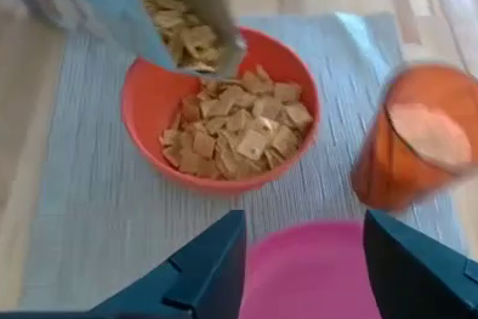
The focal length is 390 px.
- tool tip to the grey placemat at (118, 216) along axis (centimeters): 18.9
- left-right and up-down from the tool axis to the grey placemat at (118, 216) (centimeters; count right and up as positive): -14.0, -9.5
